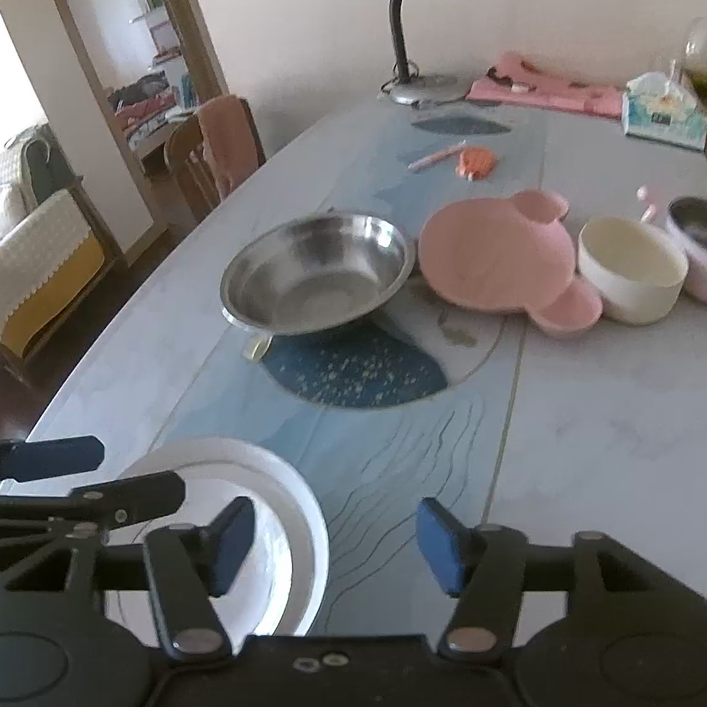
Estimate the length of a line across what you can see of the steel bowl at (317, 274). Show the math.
True size ≈ 18.5 cm
Edges: (221, 295), (415, 252)
Size in pixels = sqrt((415 - 221)^2 + (295 - 252)^2) = 199 px
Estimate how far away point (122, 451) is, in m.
0.40
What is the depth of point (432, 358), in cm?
39.0
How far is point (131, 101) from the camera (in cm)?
307.6
